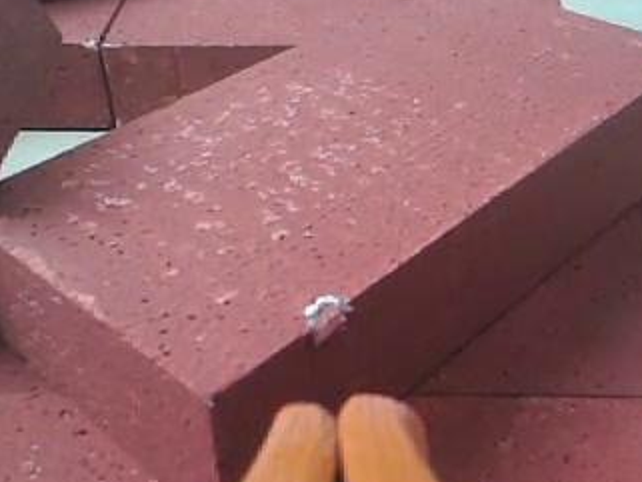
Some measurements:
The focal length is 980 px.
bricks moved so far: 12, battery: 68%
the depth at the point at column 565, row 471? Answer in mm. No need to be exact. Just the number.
270
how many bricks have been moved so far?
12 bricks have been moved so far.
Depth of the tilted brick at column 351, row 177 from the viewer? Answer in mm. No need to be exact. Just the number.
297
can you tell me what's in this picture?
it's a close-up of reddish bricks with pale specks and small pits on them, with two orange gripper tips at the bottom edge.
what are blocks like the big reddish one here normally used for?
bricks like that are normally used for building things like walls or paving.
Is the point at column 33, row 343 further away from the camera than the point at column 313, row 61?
no
